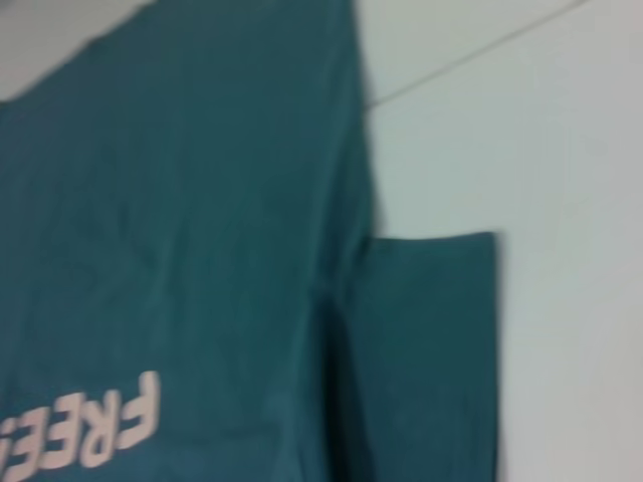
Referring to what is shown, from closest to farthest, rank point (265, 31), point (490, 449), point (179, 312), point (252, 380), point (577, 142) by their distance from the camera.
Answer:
point (490, 449), point (577, 142), point (252, 380), point (179, 312), point (265, 31)

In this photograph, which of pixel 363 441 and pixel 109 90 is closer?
pixel 363 441

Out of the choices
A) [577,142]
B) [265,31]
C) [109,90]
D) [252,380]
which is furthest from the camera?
[109,90]

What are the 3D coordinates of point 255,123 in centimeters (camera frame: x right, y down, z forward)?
(-5.7, -9.5, 48.5)

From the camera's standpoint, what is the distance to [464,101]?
0.378m

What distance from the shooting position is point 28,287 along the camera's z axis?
0.565 meters

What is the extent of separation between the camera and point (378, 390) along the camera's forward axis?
1.045 ft

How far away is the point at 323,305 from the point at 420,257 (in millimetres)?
63

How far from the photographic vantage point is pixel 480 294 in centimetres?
31.2

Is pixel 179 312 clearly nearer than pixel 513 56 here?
No

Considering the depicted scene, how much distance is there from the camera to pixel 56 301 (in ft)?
1.734

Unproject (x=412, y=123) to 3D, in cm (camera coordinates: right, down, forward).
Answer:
(5.5, -7.7, 39.4)

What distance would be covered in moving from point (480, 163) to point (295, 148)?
146mm

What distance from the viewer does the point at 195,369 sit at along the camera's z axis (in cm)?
40.0

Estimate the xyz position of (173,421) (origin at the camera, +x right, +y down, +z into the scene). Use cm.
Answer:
(-9.8, 11.4, 39.0)

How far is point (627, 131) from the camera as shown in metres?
0.310

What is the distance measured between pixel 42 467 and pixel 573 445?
365 mm

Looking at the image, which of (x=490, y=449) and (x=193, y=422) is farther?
(x=193, y=422)

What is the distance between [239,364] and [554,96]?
0.243 m

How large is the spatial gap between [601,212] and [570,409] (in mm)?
97

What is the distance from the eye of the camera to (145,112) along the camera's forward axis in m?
0.591

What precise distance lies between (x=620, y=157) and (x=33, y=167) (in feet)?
1.950

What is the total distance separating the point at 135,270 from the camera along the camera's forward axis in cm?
48.6
